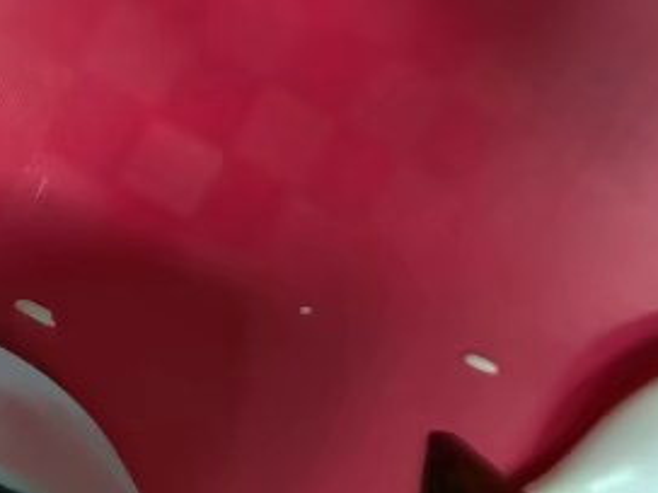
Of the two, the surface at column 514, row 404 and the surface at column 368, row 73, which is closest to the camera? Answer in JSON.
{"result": "surface at column 368, row 73"}
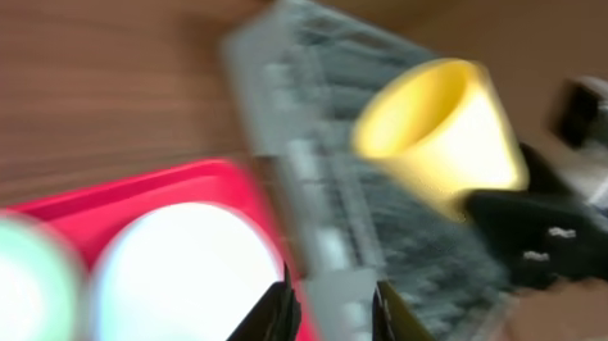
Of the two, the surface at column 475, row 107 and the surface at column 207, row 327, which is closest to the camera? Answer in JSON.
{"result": "surface at column 475, row 107"}
